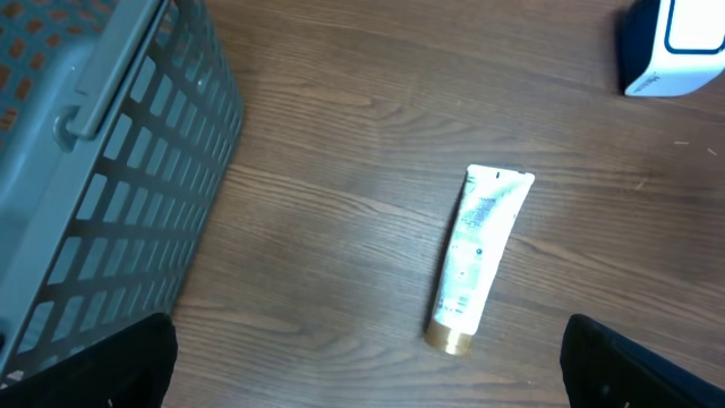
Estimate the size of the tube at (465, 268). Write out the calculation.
True size: about 21.5 cm
Endpoints: (436, 347), (502, 170)
Size in pixels = sqrt((502 - 436)^2 + (347 - 170)^2) = 189 px
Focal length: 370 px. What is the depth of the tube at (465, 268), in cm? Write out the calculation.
Distance = focal length * true size / size in pixels = 370 * 21.5 / 189 = 42.1 cm
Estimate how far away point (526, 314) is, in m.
0.429
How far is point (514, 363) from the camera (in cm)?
42.0
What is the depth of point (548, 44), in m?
0.477
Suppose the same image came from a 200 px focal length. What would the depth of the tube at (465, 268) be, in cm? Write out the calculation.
Distance = focal length * true size / size in pixels = 200 * 21.5 / 189 = 22.8 cm
